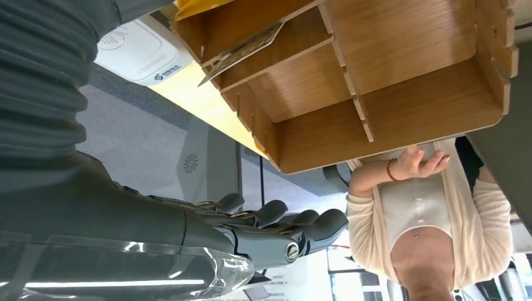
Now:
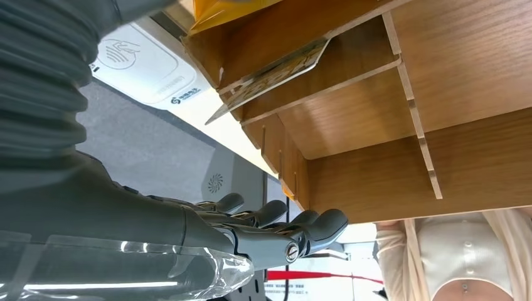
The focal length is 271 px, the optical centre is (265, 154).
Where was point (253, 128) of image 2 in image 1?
[230, 95]
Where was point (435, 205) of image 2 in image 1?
[370, 147]
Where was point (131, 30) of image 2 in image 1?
hidden
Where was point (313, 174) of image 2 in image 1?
[280, 133]
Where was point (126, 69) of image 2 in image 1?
[115, 49]
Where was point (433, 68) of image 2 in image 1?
[364, 43]
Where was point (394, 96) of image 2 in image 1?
[338, 66]
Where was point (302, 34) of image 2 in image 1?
[263, 19]
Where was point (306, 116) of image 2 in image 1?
[271, 85]
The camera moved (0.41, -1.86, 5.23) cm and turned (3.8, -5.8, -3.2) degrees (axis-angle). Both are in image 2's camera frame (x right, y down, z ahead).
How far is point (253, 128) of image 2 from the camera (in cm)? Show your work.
Same point in image 1: (230, 95)
Lens distortion: small
With the camera's turn undone = (230, 95) rotated by (-3.8, 5.8, 3.2) degrees = (261, 113)
Disparity in y = 113 - 128 = -15 px
Pixels from centre = 113 - 154 = -41 px
Depth = (focal length * move down - pixels from centre * move ahead) / disparity = (271 * (-1.86) - (-41) * 5.23) / (-15) = (-504.06 - (-214.43)) / (-15) = -289.63 / (-15) = 19.3 cm
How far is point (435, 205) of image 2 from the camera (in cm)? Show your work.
Same point in image 1: (370, 147)
Lens distortion: small
With the camera's turn undone = (370, 147) rotated by (-3.8, 5.8, 3.2) degrees = (403, 172)
Disparity in y = 172 - 205 = -33 px
Pixels from centre = 172 - 154 = 18 px
Depth = (focal length * move down - pixels from centre * move ahead) / disparity = (271 * (-1.86) - 18 * 5.23) / (-33) = (-504.06 - 94.14) / (-33) = -598.2 / (-33) = 18.1 cm
